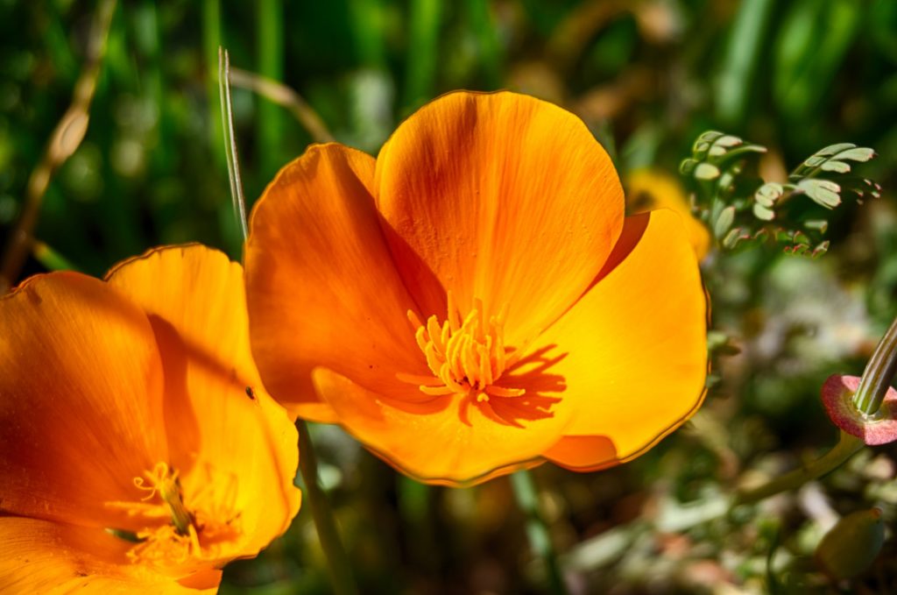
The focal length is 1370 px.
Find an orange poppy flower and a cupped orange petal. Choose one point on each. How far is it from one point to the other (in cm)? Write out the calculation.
Orange poppy flower: pixel (476, 297), depth: about 16.1 cm
Cupped orange petal: pixel (215, 393), depth: about 15.4 cm
Gap across the image: about 3.1 cm
Depth gap = 16.1 - 15.4 = 0.7 cm
Total distance = sqrt(gap across the image^2 + depth gap^2) = sqrt(3.1^2 + 0.7^2) = 3.2 cm
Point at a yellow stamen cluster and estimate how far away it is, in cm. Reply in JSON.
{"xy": [180, 518], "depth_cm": 15.3}
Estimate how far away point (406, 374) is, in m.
0.155
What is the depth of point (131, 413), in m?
0.155
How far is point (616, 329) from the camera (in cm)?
15.0
